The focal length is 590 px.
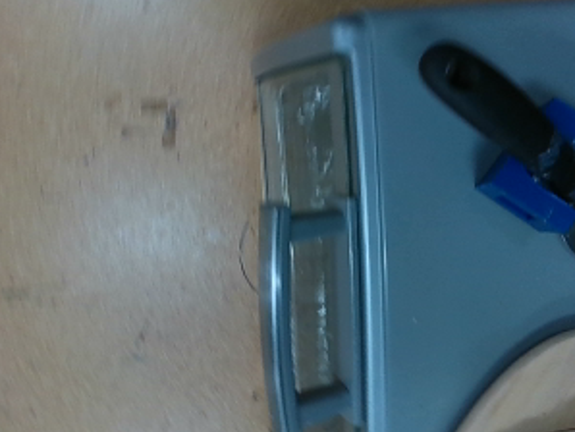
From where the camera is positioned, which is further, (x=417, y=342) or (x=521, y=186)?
(x=417, y=342)

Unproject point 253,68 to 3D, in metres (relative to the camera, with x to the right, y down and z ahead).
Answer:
(-0.025, -0.110, 0.440)

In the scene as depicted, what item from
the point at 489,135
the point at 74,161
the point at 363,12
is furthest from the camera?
the point at 74,161

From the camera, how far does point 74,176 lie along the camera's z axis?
52.1 cm

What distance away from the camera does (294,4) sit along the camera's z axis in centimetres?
52.2

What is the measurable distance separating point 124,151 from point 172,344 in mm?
185

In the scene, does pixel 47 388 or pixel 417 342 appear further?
pixel 47 388

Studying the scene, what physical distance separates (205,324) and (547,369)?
0.33 m

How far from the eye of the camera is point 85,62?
0.51 meters

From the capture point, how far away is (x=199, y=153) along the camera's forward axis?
532 millimetres

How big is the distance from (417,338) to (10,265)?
379 mm

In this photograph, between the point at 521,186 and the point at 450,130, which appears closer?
the point at 521,186

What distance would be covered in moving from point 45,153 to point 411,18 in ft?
1.16

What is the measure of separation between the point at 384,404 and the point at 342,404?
2.3 centimetres

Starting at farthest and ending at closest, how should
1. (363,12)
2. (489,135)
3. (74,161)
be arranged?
(74,161), (363,12), (489,135)

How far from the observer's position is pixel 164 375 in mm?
564

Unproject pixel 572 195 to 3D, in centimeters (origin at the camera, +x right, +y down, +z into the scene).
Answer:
(13.1, -0.9, 27.3)

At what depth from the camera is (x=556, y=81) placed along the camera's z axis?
0.31 m

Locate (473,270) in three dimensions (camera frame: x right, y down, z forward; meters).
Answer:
(0.100, 0.029, 0.317)

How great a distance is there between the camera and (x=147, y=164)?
0.53 metres

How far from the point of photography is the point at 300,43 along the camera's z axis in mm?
335

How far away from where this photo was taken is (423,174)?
0.30 metres

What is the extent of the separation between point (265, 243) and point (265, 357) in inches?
2.42
